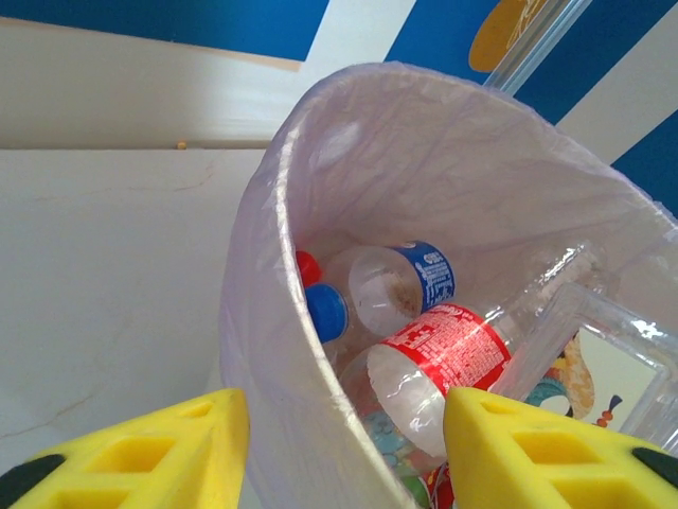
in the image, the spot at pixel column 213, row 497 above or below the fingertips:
below
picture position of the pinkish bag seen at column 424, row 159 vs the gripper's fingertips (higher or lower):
higher
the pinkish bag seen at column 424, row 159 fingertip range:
8.2 inches
